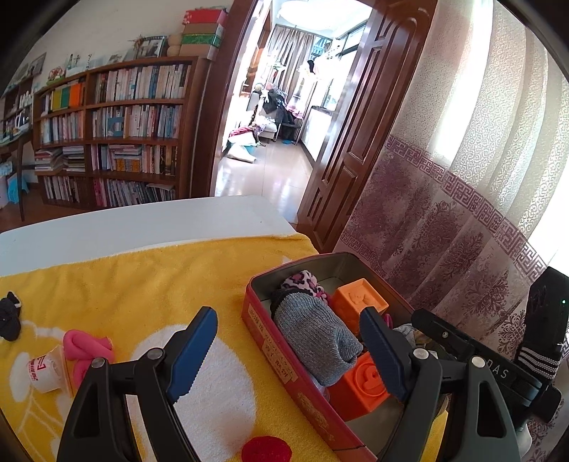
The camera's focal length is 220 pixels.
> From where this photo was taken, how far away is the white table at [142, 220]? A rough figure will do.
Depth: 0.35 m.
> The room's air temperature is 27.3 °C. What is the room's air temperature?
The room's air temperature is 27.3 °C.
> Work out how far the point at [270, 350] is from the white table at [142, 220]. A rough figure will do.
Somewhere around 0.33 m.
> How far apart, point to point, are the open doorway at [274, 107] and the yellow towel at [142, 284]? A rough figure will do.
Approximately 4.44 m.
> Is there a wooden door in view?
Yes, there is a brown wooden door in view.
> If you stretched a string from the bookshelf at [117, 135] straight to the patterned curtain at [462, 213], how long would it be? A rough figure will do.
It comes to 1.73 m.
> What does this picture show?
A black robot gripper is over a table with a yellow and white cloth and a box of assorted items, in a room with bookshelves and an open door.
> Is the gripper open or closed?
It is open.
